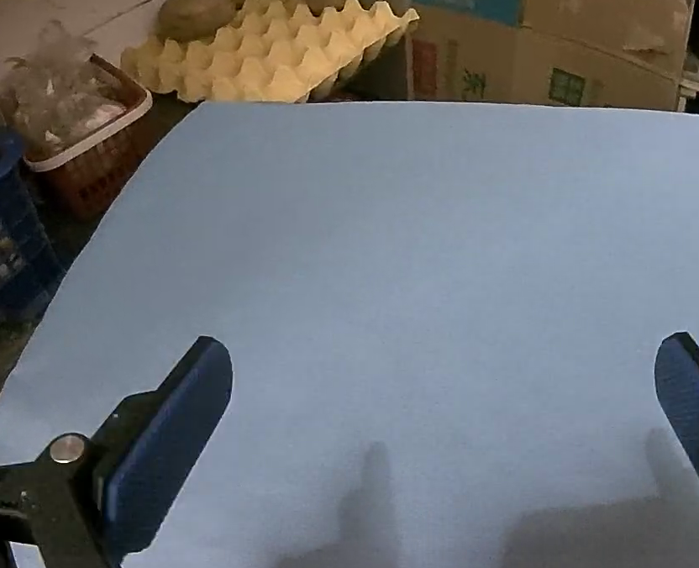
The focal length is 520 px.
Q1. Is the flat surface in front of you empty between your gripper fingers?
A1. Yes, it's empty.

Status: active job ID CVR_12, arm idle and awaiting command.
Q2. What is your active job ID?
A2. It's CVR_12.

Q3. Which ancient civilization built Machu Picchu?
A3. The Inca.

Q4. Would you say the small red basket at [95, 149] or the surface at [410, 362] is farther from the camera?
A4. the small red basket at [95, 149]

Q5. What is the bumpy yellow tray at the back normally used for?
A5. It's normally used for holding eggs so they don't break.

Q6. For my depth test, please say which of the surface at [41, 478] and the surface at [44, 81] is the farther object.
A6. the surface at [44, 81]

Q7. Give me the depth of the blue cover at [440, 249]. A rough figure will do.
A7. 25 cm

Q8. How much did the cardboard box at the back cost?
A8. I can't tell what it cost from the photo.

